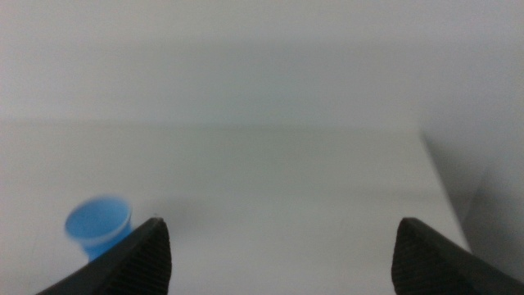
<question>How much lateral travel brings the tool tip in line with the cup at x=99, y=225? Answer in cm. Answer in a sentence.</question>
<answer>Centering the tool tip on the cup at x=99, y=225 calls for a sideways translation of 19.5 cm to the left.</answer>
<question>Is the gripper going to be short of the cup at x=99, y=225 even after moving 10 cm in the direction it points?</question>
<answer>yep</answer>
